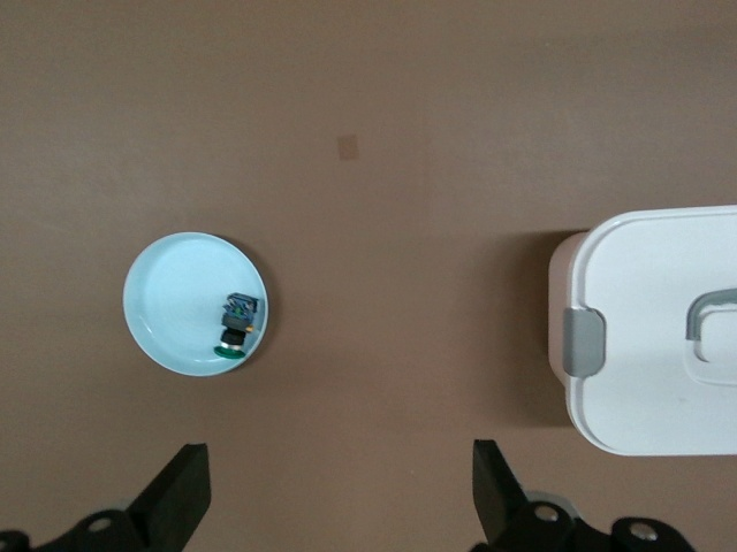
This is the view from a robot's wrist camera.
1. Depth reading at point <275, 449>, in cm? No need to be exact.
60 cm
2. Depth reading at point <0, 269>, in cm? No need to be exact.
58 cm
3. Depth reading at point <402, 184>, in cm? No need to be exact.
55 cm
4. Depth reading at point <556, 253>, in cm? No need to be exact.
51 cm
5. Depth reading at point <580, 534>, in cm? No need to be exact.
10 cm
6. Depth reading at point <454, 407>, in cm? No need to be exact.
59 cm
